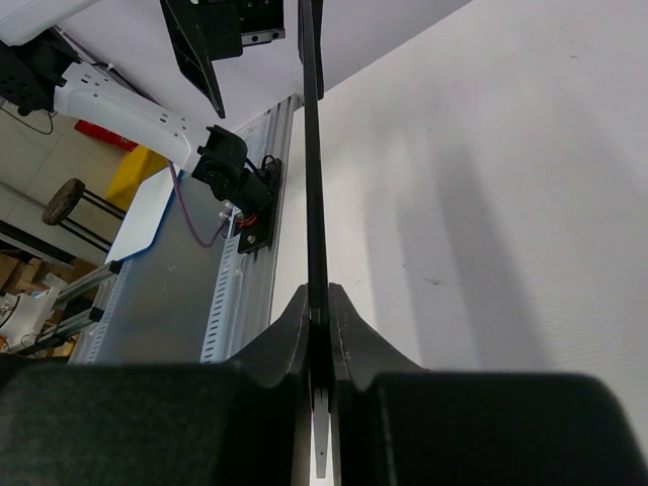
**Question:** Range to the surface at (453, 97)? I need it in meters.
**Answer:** 0.549 m.

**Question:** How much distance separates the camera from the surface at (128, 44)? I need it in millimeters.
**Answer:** 769 mm.

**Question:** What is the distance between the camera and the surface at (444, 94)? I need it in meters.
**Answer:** 0.562 m.

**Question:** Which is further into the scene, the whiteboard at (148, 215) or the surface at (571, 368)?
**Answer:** The whiteboard at (148, 215).

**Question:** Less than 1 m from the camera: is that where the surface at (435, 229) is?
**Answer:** Yes.

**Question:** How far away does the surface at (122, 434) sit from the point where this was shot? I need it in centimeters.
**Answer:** 3.1 cm.

